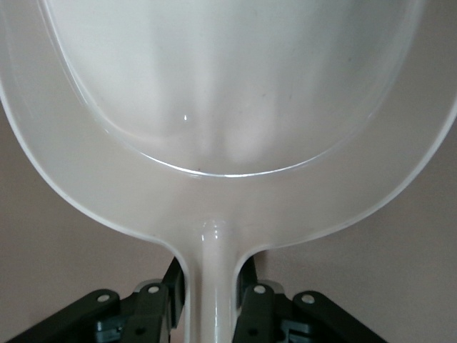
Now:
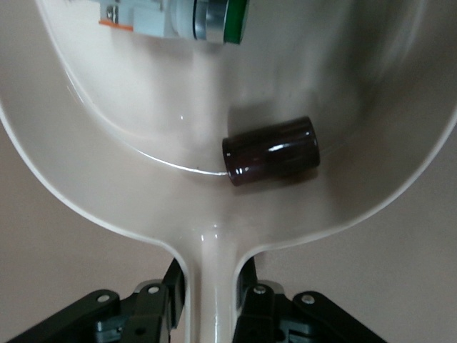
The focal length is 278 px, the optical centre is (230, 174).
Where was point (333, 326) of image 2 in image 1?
on the gripper
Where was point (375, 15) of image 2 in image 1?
out of view
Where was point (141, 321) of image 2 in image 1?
on the gripper
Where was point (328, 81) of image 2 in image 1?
[356, 28]
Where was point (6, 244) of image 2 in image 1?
[11, 212]
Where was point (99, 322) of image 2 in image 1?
on the gripper
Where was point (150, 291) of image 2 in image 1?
on the gripper
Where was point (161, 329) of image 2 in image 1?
on the gripper
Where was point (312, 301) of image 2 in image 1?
on the gripper
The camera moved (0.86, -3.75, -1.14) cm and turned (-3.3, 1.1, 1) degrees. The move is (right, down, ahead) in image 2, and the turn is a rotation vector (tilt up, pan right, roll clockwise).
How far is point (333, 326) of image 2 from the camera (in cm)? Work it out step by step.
Same point in image 1: it moves with the camera, so can't triangulate
Depth ≈ 9.3 cm
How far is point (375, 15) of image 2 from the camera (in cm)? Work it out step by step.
Same point in image 1: out of view, so can't triangulate
Depth ≈ 14.5 cm
